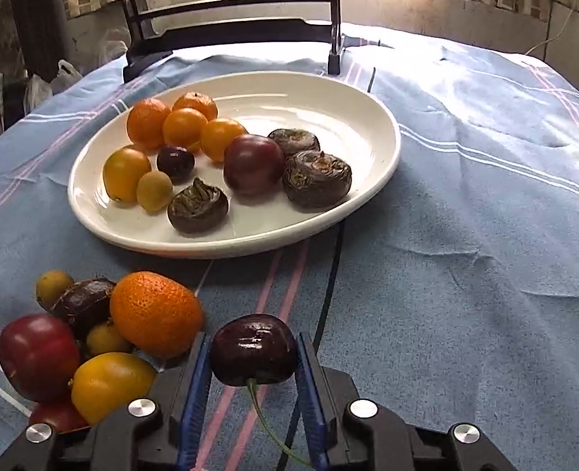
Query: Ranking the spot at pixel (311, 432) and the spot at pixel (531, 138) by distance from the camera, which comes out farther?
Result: the spot at pixel (531, 138)
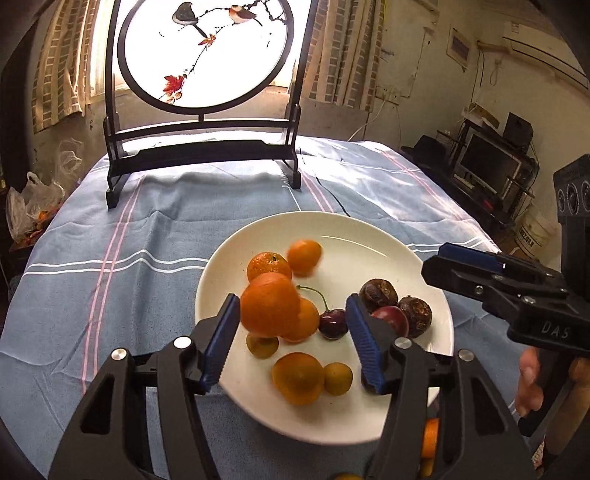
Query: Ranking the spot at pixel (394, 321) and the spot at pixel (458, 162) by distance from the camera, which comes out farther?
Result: the spot at pixel (458, 162)
